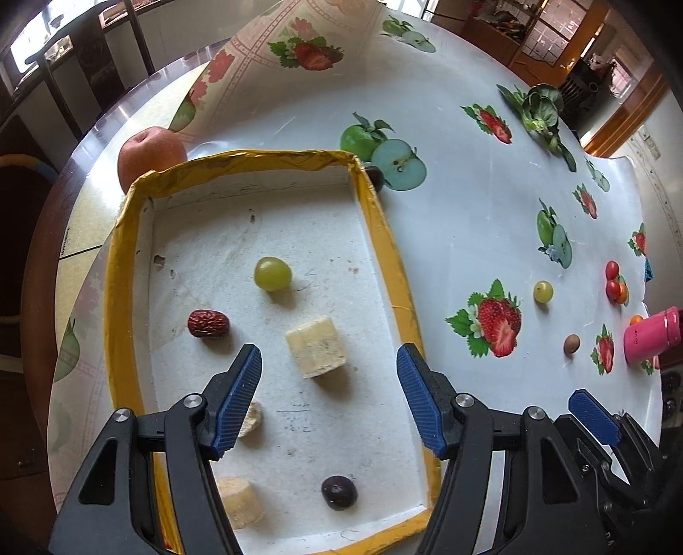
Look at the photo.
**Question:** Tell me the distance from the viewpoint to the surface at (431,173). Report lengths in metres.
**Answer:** 0.237 m.

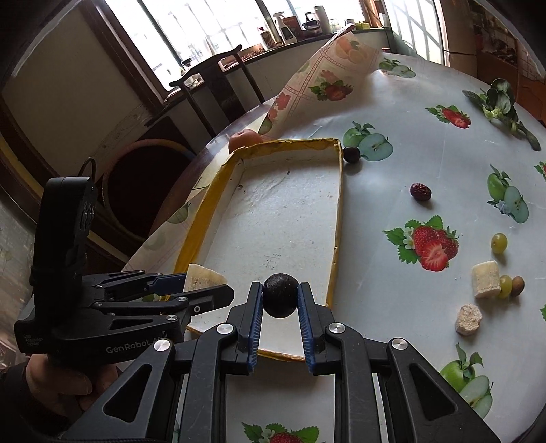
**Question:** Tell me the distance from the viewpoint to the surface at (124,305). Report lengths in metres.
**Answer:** 0.103 m.

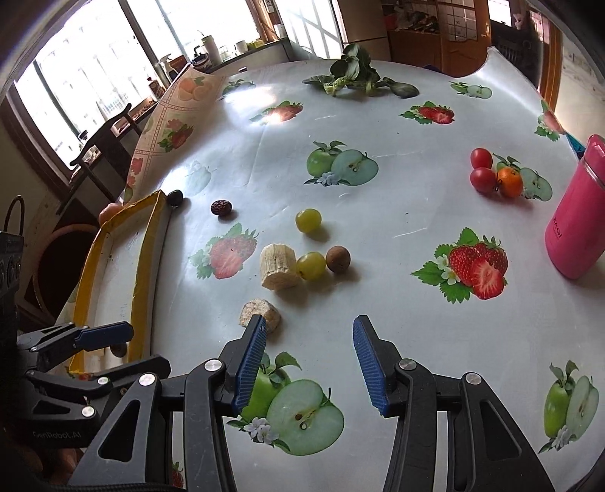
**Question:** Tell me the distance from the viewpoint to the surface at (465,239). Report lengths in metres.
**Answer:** 0.181 m.

